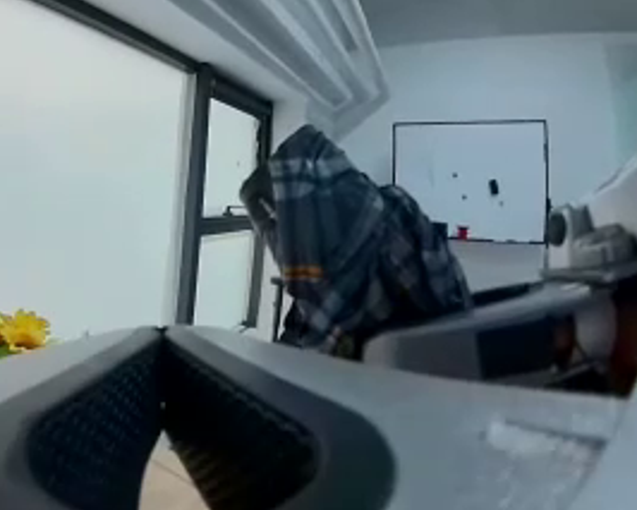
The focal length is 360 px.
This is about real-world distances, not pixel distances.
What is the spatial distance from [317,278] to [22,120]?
3.792ft

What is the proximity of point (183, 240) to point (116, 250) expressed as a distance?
40.4 centimetres

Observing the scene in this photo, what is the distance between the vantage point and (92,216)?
1.171m

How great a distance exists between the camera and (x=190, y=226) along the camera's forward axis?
1692 mm

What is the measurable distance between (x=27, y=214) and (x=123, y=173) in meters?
0.463

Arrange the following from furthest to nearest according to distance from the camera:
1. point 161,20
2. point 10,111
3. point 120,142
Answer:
point 120,142, point 161,20, point 10,111

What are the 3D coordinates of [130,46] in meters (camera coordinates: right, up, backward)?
(-0.708, 0.833, -1.153)

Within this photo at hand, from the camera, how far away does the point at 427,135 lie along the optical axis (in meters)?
2.806

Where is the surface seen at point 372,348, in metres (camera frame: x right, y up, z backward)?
(0.024, -0.040, -0.172)

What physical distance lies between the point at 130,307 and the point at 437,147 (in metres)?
2.376

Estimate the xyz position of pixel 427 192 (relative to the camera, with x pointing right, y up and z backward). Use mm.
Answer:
(813, 426, -2863)

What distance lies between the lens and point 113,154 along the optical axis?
1206 mm

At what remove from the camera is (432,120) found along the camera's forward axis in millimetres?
2996

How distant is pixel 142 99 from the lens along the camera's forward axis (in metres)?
1.298

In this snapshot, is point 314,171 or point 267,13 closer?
point 314,171

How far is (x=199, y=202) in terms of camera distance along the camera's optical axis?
1710 millimetres

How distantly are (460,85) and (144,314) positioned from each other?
2.864 meters

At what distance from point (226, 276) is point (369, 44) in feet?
5.341

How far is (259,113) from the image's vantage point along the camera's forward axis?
2259 mm

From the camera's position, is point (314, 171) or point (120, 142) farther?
point (120, 142)

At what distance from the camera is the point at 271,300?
102.90 inches

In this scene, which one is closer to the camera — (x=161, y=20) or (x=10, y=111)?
(x=10, y=111)

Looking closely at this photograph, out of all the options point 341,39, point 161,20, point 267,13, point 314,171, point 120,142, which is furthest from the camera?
point 341,39
